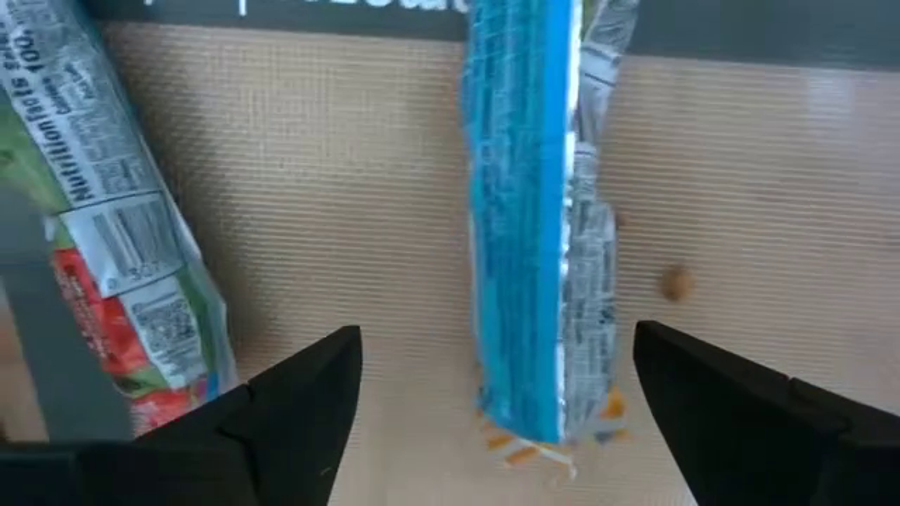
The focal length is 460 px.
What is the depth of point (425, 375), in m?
0.13
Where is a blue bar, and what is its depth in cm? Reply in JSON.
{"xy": [528, 224], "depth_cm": 8.3}
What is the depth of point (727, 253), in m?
0.11
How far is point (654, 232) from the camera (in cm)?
11.2
